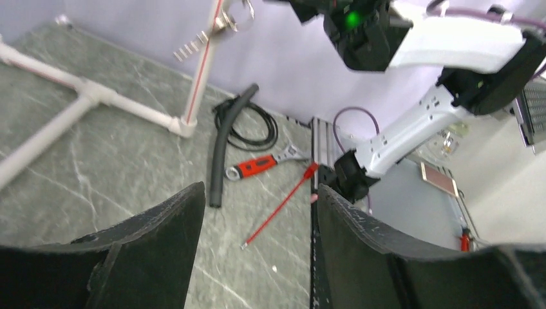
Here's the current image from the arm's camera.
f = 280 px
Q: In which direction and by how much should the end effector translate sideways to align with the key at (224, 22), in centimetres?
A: It comes to 6.8 centimetres left.
